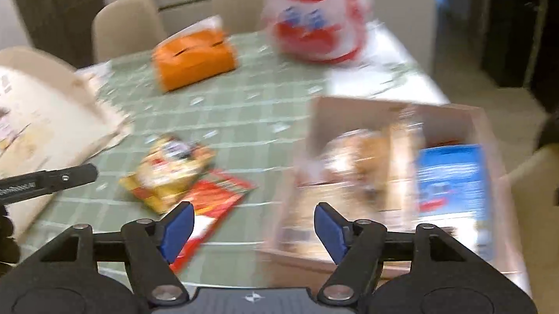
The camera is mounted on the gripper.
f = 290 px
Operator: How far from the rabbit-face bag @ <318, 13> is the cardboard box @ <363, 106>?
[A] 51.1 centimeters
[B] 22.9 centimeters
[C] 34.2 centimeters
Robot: [B] 22.9 centimeters
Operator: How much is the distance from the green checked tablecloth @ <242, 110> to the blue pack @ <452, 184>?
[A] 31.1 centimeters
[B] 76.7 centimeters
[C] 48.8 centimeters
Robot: [A] 31.1 centimeters
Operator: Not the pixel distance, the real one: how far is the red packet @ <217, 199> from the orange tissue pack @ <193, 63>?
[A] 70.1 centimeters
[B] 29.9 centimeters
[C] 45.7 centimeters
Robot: [B] 29.9 centimeters
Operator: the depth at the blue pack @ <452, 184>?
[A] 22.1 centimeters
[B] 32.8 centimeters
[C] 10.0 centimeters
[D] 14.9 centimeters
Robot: [A] 22.1 centimeters
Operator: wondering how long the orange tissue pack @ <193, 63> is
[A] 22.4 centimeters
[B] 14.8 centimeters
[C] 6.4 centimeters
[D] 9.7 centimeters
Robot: [B] 14.8 centimeters
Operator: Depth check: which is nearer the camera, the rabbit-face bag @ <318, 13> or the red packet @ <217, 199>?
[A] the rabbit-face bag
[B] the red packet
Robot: [B] the red packet
